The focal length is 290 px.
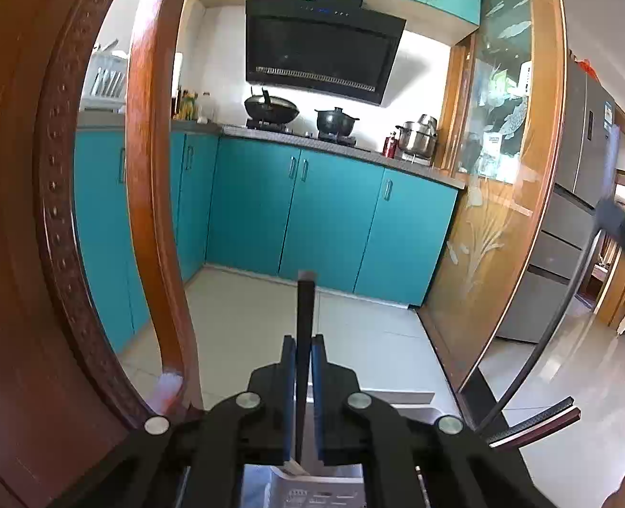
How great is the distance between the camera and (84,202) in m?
0.543

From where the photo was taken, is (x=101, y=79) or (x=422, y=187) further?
(x=422, y=187)

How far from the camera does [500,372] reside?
1.207 m

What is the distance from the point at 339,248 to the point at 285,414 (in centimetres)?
146.4

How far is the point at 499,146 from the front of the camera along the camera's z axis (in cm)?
108.5

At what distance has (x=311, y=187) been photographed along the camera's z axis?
1.429 metres

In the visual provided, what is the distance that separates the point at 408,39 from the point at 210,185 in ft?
5.437

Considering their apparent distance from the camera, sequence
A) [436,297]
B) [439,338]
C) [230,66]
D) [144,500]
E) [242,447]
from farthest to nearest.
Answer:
1. [230,66]
2. [436,297]
3. [439,338]
4. [242,447]
5. [144,500]

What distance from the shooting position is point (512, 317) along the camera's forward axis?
1432mm

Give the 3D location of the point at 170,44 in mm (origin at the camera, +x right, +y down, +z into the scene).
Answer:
(-119, -184, 184)

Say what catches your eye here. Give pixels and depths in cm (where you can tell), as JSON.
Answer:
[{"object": "dark chopstick", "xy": [304, 336], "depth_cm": 11.2}, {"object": "carved wooden chair", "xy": [4, 250]}, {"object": "white slotted basket", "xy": [318, 503], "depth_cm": 16.5}]

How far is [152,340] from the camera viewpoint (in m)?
0.953

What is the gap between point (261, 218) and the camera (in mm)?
1492

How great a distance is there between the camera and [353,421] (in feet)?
0.234

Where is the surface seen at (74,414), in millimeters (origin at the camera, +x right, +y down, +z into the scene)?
(-140, 92, 109)

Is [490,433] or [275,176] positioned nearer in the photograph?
[490,433]

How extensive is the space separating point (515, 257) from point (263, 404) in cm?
110.3

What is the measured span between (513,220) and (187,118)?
1.832 metres
